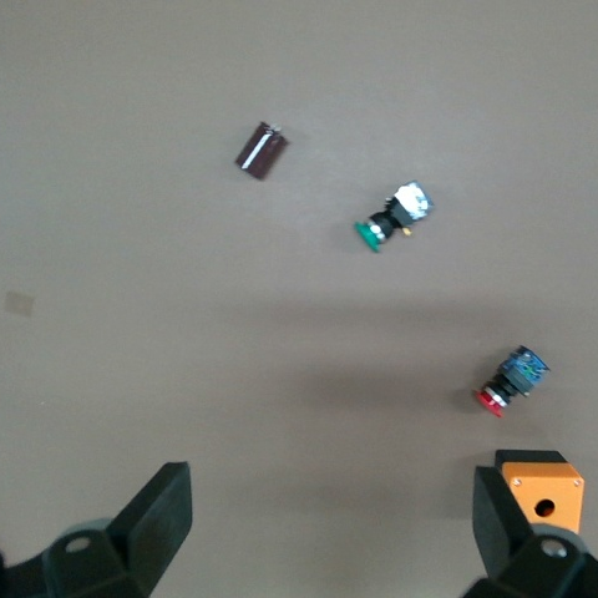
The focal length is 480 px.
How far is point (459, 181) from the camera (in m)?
0.514
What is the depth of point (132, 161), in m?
0.508
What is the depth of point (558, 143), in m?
0.508
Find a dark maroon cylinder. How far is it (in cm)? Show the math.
Position in the image: (267, 143)
Edge pixels: (247, 171), (277, 127)
Apparent span = sqrt((277 - 247)**2 + (171 - 127)**2) = 53 px
True span ~ 5.4 cm
Distance = focal length * true span / apparent span = 480 * 5.4 / 53 = 48.9 cm
